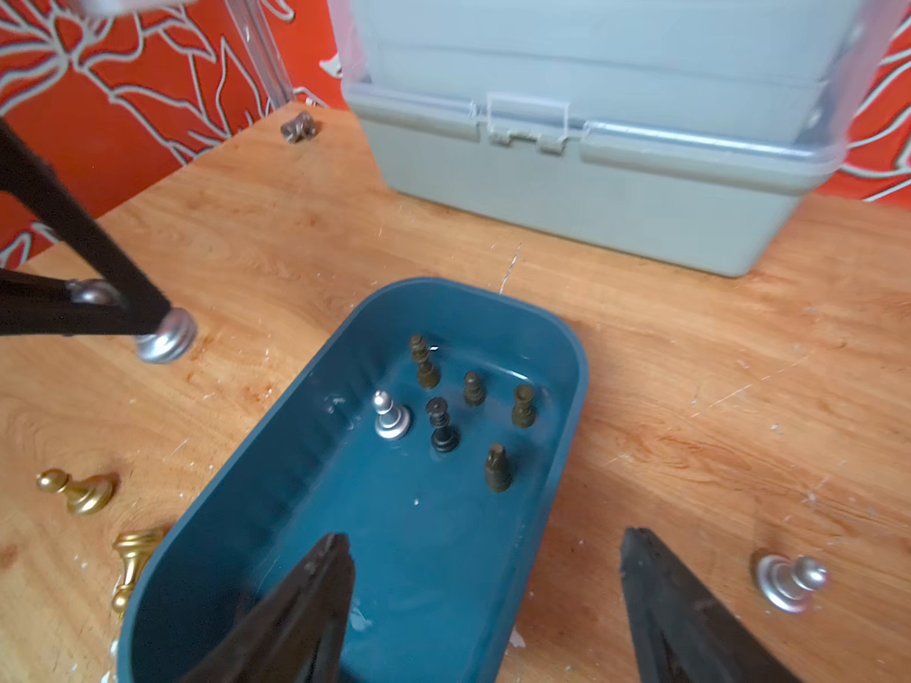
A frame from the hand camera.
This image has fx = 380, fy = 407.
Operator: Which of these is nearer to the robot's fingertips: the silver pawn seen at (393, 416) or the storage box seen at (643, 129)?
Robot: Closest is the silver pawn.
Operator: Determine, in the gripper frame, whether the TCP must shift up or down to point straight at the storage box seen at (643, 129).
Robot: Go up.
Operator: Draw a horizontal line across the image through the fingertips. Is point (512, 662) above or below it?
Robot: In the image, point (512, 662) is below the fingertips.
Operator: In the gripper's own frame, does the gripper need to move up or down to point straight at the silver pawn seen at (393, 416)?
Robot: It's down in the gripper's frame.
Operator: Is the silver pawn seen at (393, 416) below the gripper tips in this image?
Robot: No.
